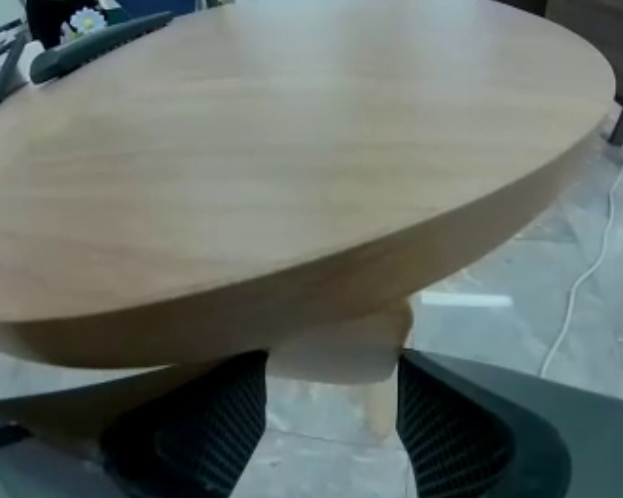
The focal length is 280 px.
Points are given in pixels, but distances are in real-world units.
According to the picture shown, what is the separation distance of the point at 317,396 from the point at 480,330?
28.7 centimetres

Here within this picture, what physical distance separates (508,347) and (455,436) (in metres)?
0.461

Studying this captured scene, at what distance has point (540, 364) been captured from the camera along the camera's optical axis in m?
0.376

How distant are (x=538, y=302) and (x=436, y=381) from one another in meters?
0.535

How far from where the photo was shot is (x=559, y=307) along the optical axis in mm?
424

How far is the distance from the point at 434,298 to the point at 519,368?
0.186 metres

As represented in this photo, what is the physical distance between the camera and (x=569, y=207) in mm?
557

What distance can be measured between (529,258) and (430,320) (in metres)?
0.263

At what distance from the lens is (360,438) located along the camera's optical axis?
37.2 centimetres

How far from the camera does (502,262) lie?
504 millimetres

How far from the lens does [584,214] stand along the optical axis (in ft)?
1.749

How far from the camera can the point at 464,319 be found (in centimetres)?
45.3

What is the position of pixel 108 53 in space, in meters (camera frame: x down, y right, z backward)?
(-0.165, -0.183, -0.187)

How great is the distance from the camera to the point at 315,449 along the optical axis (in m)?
0.371

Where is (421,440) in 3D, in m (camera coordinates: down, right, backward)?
(0.063, 0.034, -0.081)

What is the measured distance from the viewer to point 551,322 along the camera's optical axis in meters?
0.411

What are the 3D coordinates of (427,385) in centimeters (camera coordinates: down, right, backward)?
(4.1, 3.3, -7.7)
